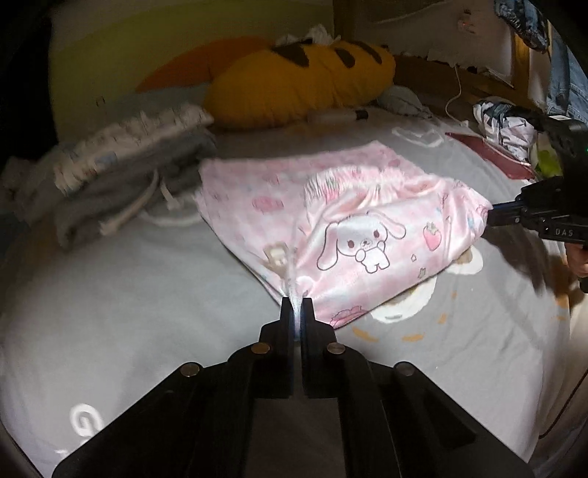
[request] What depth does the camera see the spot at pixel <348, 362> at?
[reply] 0.069 meters
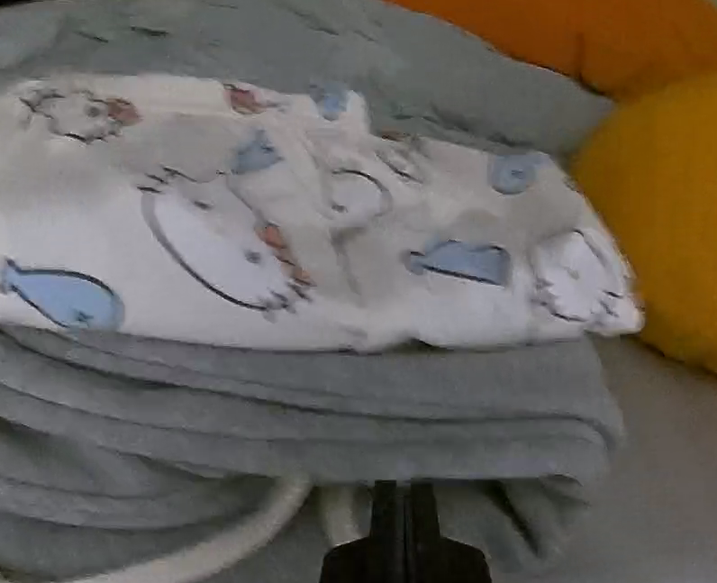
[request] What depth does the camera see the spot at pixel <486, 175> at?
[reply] 0.194 meters
